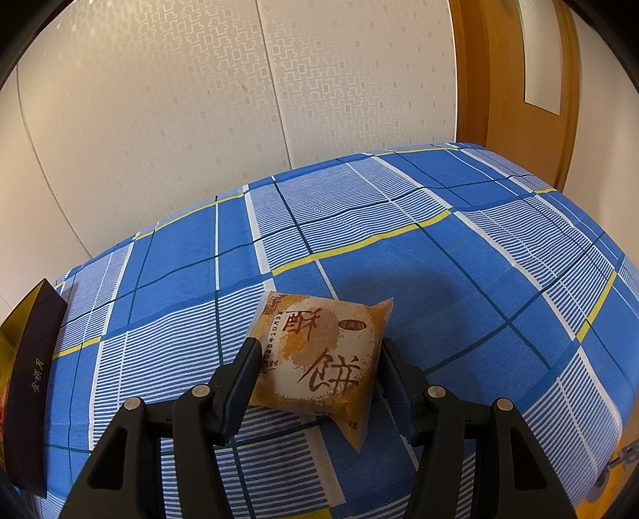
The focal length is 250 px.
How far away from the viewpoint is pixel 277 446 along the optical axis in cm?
9.7

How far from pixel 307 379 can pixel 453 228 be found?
169mm

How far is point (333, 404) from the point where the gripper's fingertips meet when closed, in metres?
0.04

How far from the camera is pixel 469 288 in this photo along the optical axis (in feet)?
0.46

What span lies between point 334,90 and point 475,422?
1.309ft

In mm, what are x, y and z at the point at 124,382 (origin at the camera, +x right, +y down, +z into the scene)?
(-142, 75, 127)

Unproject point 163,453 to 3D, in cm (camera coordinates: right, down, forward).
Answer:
(-8.9, 10.0, 9.3)

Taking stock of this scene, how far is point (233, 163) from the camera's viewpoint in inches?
12.39

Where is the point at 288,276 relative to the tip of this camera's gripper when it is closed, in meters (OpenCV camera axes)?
(-0.022, -0.039, 0.044)

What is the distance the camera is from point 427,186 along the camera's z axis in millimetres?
234

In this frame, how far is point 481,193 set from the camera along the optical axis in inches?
8.66

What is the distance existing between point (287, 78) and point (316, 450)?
393 mm

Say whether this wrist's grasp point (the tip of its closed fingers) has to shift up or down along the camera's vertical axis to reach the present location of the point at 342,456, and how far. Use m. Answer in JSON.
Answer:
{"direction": "down", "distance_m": 0.043}

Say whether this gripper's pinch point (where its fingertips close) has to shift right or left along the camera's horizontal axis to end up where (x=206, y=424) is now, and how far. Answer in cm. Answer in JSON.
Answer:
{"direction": "left", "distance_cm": 3.6}

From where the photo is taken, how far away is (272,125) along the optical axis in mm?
296

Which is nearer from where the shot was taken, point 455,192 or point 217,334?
point 217,334

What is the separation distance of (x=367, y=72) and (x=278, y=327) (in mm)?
389

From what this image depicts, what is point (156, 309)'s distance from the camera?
0.17 meters

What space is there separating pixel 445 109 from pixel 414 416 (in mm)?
520

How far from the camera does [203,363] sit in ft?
0.44

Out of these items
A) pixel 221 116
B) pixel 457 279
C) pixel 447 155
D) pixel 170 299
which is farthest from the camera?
pixel 447 155

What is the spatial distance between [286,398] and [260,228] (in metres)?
0.17

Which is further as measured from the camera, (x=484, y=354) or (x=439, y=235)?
(x=439, y=235)

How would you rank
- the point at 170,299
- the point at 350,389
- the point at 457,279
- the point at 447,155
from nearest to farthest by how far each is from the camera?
the point at 350,389
the point at 457,279
the point at 170,299
the point at 447,155

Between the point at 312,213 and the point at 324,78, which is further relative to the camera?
the point at 324,78

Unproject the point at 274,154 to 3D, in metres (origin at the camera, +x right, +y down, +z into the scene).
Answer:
(-0.064, -0.186, 0.328)

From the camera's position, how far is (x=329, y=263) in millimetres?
176
